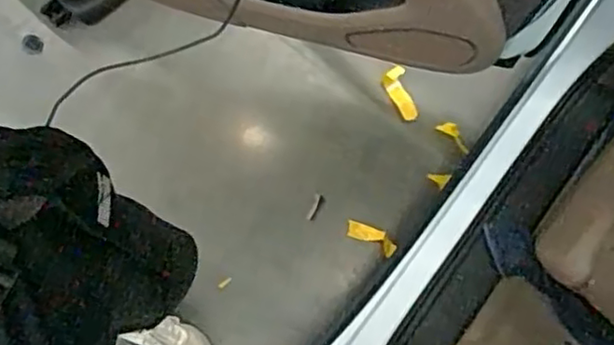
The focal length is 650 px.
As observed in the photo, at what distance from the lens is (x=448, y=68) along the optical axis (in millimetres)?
1041

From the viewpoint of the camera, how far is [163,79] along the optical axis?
5.217ft

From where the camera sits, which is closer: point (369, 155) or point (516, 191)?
point (516, 191)

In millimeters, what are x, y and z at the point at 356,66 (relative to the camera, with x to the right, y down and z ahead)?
(118, -250, 1531)

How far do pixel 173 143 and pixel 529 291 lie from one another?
89.4 cm

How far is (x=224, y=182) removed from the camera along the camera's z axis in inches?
60.65

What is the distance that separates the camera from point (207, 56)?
159.2 centimetres

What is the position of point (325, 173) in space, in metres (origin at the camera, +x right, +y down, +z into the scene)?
(0.043, 0.003, 1.526)

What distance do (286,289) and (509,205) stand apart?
1.831 feet

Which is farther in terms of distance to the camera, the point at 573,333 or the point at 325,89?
the point at 325,89

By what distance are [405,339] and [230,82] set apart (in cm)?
79.5

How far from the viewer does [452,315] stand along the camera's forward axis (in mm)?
1104

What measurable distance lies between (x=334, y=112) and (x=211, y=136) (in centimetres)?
30.5

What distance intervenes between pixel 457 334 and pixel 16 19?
121.9 centimetres

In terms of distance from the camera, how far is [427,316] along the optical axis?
1.109m

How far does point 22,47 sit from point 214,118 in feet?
1.605

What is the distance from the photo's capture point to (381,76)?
1513mm

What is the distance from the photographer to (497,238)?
1096mm

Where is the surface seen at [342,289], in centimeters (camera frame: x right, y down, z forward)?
(7.9, 25.8, 142.4)

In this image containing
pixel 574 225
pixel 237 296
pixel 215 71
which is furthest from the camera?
pixel 215 71

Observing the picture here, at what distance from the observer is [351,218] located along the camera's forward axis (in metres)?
1.486

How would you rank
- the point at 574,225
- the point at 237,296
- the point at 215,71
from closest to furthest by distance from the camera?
1. the point at 574,225
2. the point at 237,296
3. the point at 215,71

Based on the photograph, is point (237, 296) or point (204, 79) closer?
point (237, 296)
